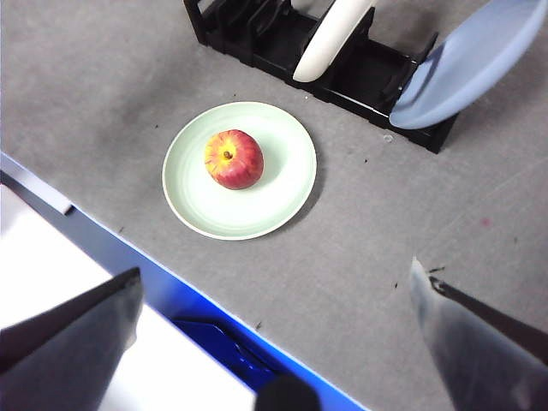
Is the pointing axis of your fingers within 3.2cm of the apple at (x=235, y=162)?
no
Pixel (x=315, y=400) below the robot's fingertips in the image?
Yes.
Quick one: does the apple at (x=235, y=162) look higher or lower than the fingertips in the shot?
In the shot, the apple at (x=235, y=162) appears higher than the fingertips.
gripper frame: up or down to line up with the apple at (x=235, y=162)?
Move the gripper down.
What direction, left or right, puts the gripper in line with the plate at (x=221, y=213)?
The plate at (x=221, y=213)? left.
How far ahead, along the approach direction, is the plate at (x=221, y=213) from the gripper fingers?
Looks like 0.335m.
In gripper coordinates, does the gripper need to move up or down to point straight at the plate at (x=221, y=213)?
Go down.
